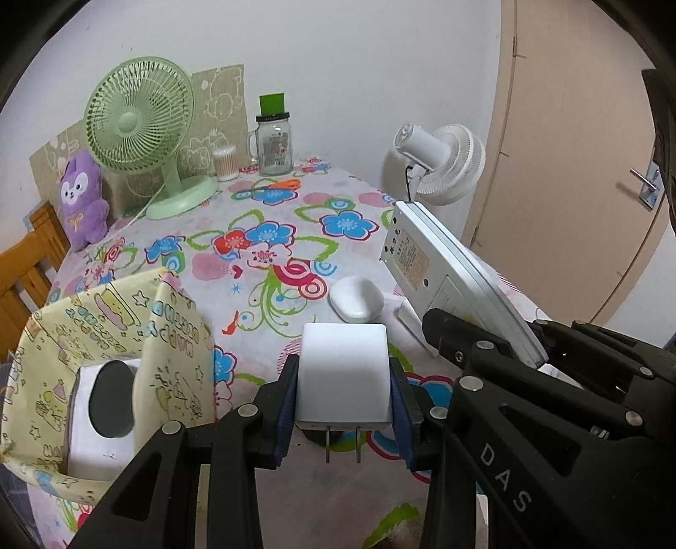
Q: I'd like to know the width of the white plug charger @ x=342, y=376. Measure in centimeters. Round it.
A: Around 4 cm
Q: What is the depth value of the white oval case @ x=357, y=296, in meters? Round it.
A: Around 0.24 m
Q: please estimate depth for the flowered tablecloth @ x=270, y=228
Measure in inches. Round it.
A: Around 14 in
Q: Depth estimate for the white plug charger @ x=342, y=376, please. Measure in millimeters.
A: Around 101 mm
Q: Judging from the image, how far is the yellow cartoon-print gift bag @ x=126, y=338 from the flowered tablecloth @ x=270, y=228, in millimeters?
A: Around 248 mm
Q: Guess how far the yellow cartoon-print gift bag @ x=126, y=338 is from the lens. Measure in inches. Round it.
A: Around 7 in
